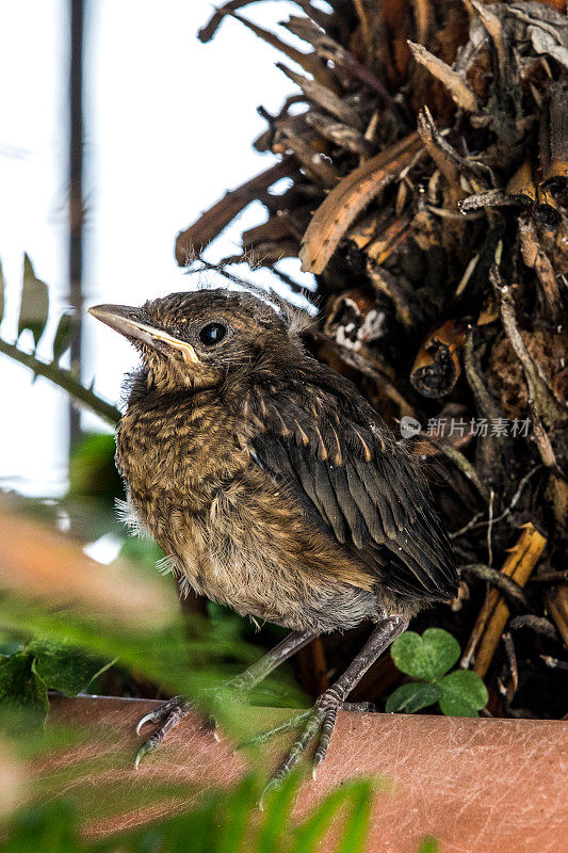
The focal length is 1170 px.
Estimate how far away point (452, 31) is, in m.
0.294
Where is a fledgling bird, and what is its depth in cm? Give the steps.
Pixel: (273, 485)
Endpoints: (162, 302), (371, 664)
Span in pixels = √((371 - 162)² + (664 - 302)²) = 418 px
Physical span ≈ 9.0 cm
Depth = focal length × physical span / span in pixels = 1170 × 9.0 / 418 = 25.2 cm
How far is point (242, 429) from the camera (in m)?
0.246
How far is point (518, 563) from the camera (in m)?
0.277
